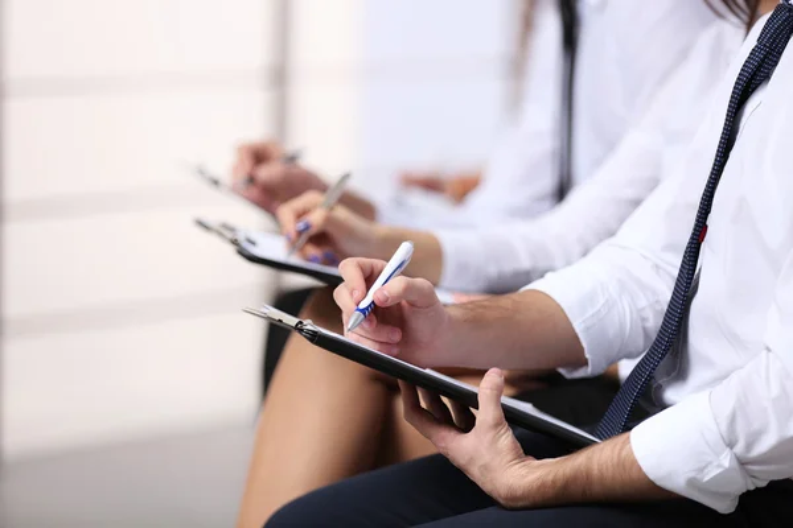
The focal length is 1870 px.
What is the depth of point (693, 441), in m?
1.440
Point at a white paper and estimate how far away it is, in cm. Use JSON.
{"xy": [472, 388], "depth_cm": 151.5}
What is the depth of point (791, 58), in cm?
152.1
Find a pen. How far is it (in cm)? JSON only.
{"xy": [381, 283], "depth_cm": 153.9}
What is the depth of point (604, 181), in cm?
201.1
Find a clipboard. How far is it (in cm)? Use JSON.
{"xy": [423, 376], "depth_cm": 147.7}
